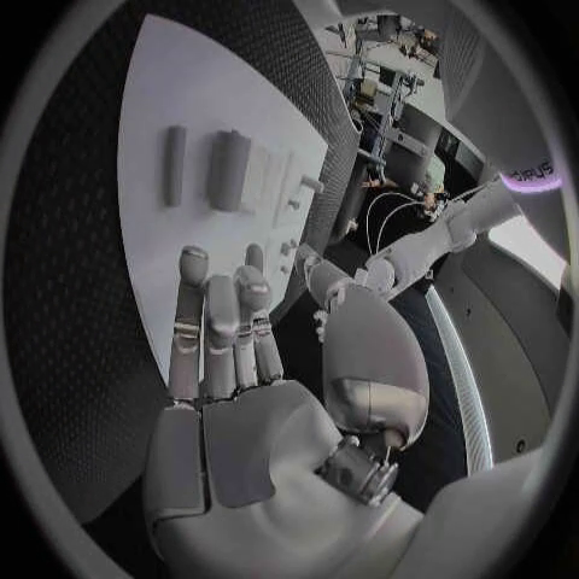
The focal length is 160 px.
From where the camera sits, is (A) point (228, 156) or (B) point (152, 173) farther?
(A) point (228, 156)

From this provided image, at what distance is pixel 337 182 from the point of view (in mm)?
506

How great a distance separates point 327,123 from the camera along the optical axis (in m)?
0.275

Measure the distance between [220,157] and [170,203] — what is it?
0.181 ft

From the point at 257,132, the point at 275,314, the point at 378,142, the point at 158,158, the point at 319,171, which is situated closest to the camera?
the point at 158,158

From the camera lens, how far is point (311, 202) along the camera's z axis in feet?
1.280

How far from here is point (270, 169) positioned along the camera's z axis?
0.661 ft

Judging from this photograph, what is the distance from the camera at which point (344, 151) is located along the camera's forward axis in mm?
435

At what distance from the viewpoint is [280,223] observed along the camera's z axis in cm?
29.7

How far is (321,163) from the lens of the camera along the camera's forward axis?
1.100ft

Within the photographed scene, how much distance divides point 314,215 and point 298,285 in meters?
0.261

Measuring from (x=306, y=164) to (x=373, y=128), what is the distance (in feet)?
3.592

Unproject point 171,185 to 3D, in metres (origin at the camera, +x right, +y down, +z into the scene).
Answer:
(-0.092, -0.067, 0.101)

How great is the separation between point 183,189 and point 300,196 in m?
0.247

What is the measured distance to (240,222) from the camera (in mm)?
204

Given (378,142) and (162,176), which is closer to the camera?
(162,176)

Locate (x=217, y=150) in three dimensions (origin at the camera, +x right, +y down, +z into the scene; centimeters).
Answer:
(-6.6, -10.7, 12.6)

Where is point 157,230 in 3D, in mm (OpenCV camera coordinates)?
(-112, -40, 111)

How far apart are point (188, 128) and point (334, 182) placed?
493mm

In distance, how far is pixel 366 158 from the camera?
39.78 inches

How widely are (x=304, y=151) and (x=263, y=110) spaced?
0.423 ft

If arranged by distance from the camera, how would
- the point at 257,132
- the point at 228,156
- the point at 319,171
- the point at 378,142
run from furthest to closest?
the point at 378,142
the point at 319,171
the point at 257,132
the point at 228,156

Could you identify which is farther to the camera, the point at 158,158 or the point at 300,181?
the point at 300,181
